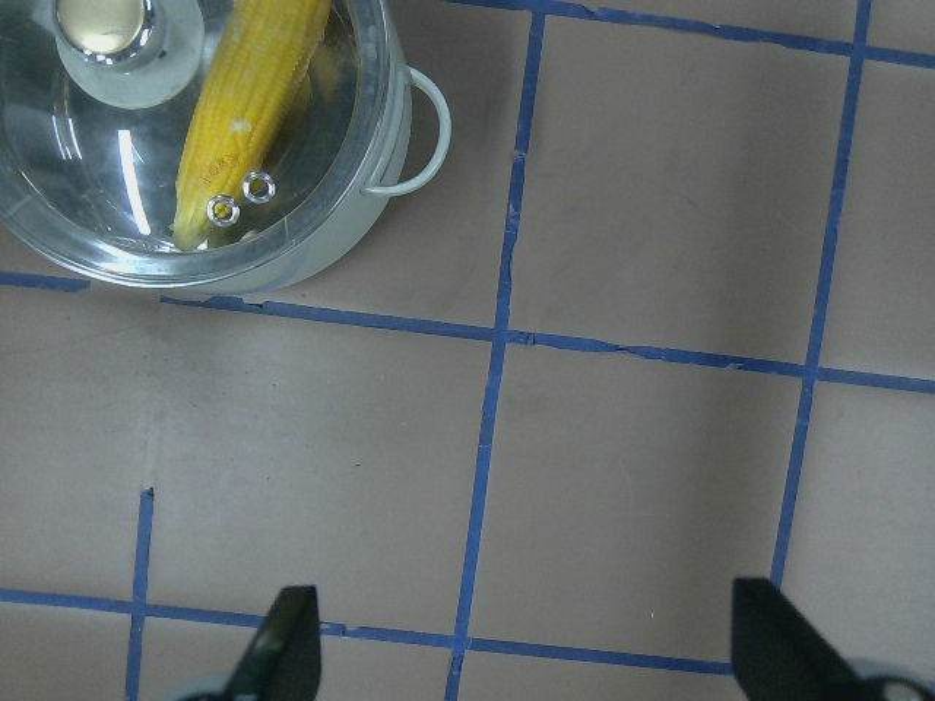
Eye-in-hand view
**For alignment with the corn located at (271,40), is a left correction of the hand required? Return JSON.**
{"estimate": true}

**left/right distance from the fingertips to the lid located at (108,81)
(in mm) Return JSON. Positive means left.**
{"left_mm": 178}

**What forward advance puts the fingertips level with the corn located at (271,40)? (in mm) Return JSON.**
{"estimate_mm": 251}

**What's the z-distance of the lid located at (108,81) from the camera? (in mm) Return JSON.**
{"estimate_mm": 310}

